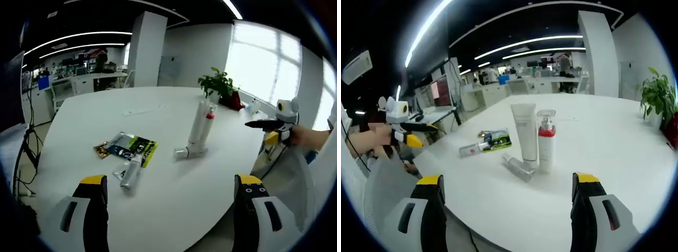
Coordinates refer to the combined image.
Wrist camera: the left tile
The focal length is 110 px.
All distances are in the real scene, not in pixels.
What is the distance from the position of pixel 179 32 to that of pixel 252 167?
3990 mm

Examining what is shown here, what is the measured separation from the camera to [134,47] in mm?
2288

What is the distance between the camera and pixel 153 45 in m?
2.36

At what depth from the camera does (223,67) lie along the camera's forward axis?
2.17 metres

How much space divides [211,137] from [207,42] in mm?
2917

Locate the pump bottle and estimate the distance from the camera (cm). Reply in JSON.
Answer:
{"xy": [209, 125], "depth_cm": 37.9}

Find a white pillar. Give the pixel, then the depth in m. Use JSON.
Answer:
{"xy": [147, 49], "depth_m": 2.365}

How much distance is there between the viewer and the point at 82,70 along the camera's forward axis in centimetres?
240.7

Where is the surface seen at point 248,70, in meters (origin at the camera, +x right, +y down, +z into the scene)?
(1.683, -1.193, 1.747)

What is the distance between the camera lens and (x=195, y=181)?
0.28m

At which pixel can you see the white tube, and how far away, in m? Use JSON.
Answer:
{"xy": [197, 123], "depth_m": 0.340}

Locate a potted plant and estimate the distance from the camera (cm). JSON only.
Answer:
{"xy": [218, 87], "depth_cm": 91.6}

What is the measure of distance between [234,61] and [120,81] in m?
2.89

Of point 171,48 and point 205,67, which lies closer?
point 205,67

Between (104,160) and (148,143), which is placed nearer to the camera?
(104,160)

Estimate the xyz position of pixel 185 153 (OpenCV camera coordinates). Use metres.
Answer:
(0.049, 0.088, 0.348)

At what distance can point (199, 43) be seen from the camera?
2354mm

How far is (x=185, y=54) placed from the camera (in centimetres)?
279.1

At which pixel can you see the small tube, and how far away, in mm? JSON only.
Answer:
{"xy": [131, 173], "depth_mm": 235}

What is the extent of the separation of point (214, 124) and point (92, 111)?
0.72m

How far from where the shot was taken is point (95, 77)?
5.654 ft

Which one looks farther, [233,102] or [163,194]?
[233,102]

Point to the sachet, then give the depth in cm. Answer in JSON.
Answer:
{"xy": [129, 147], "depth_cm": 34.8}
